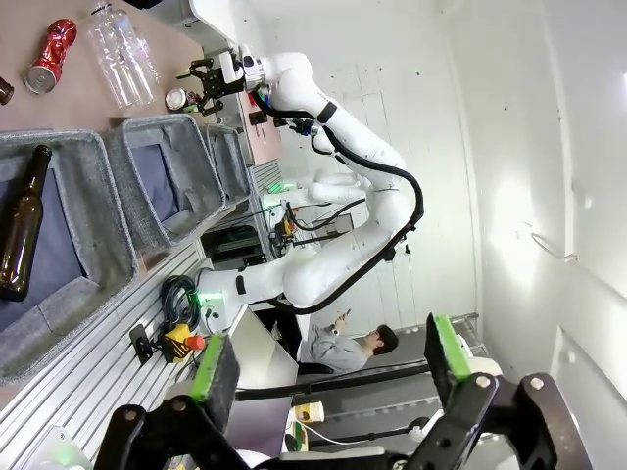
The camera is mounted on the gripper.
Find the depth of the surface at (x=255, y=424). Tell me briefly.
Looks like 100.8 cm.

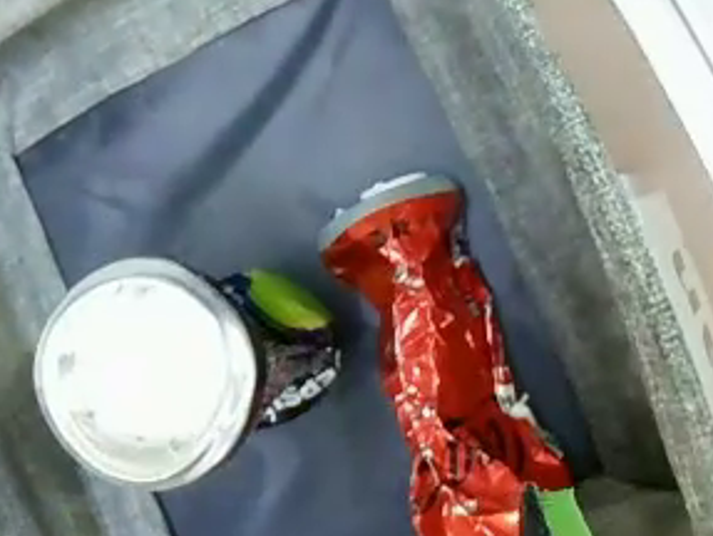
Find the depth of the surface at (x=224, y=102). Tell me briefly.
Looks like 33.3 cm.

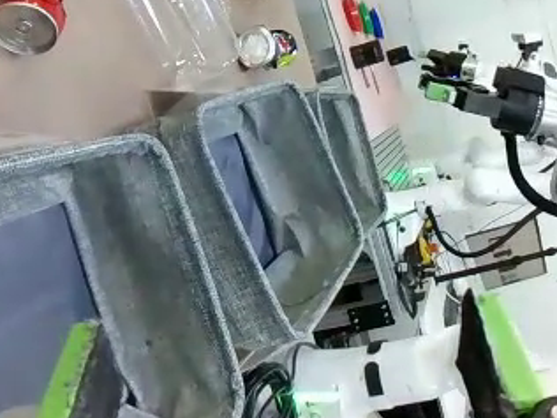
Find the depth of the surface at (x=353, y=244). Tell me briefly.
Looks like 76.4 cm.

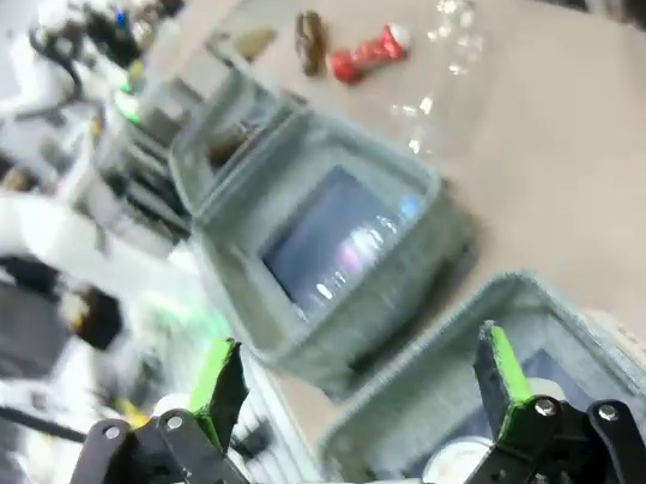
Find the depth of the surface at (x=136, y=203). Tell me briefly.
Looks like 232.9 cm.

